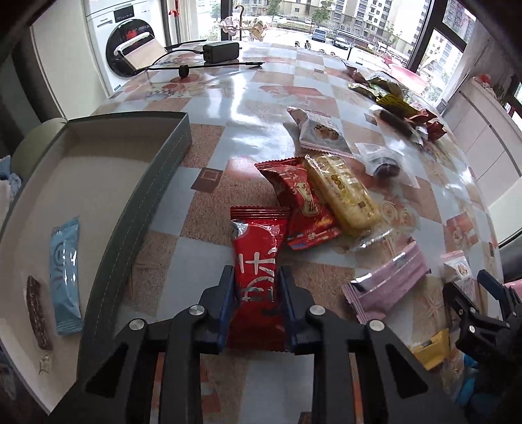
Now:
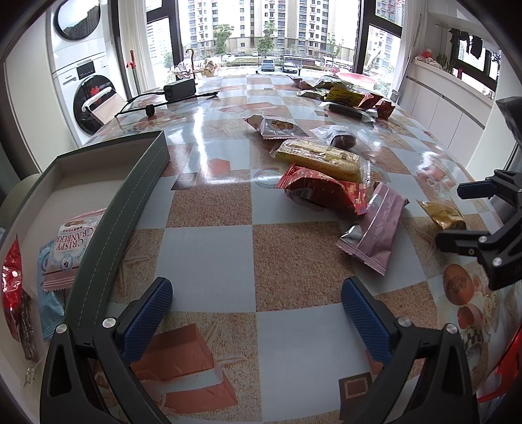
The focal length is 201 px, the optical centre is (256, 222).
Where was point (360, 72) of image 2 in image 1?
[414, 70]
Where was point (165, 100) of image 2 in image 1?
[203, 61]
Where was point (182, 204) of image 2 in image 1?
[201, 211]
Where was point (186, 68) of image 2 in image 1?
[233, 23]
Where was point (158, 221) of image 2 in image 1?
[172, 226]
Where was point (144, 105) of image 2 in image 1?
[178, 63]
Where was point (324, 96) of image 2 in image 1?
[377, 97]
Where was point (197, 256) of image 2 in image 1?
[208, 279]
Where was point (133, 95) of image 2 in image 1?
[172, 42]
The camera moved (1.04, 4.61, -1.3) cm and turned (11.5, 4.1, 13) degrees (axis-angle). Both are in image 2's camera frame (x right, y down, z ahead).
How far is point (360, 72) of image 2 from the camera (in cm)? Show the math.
Match in image 1: (414, 70)
Lens distortion: too large to triangulate
Depth by eye ≈ 136.0 cm
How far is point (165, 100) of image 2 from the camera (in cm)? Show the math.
Match in image 1: (203, 61)
Lens distortion: too large to triangulate
Depth by eye ≈ 36.8 cm
